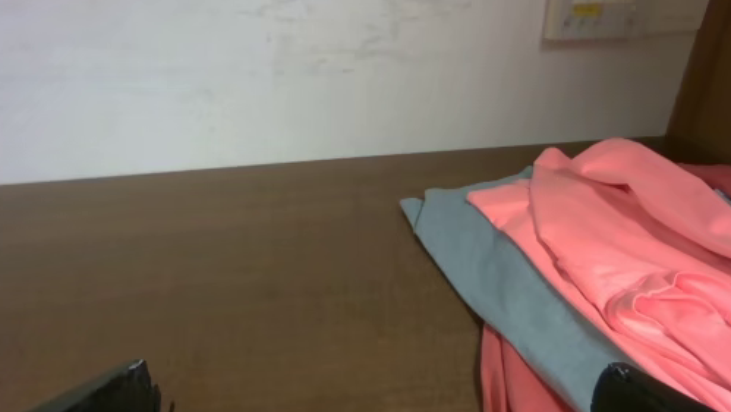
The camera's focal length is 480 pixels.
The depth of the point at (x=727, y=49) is 59 centimetres.
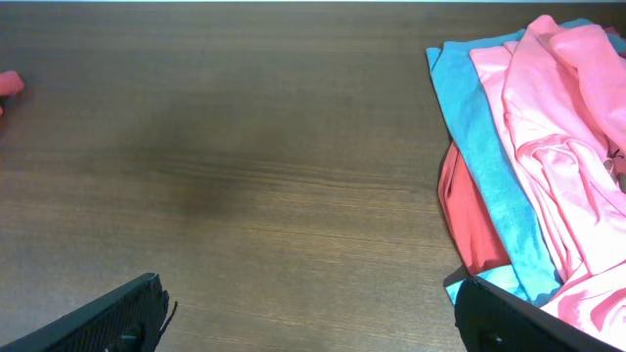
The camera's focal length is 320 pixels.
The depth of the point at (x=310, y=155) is 47 centimetres.
